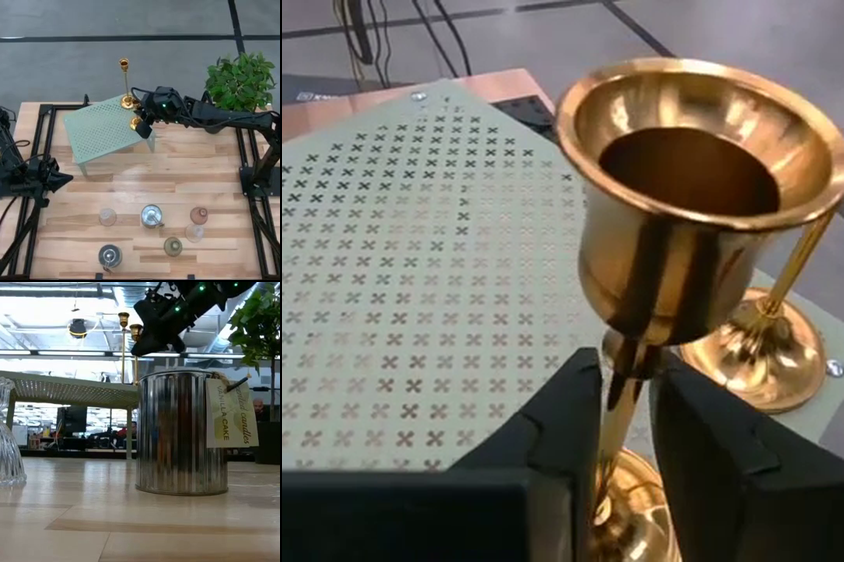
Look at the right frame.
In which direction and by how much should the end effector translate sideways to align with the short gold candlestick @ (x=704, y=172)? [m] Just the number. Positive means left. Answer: -0.011
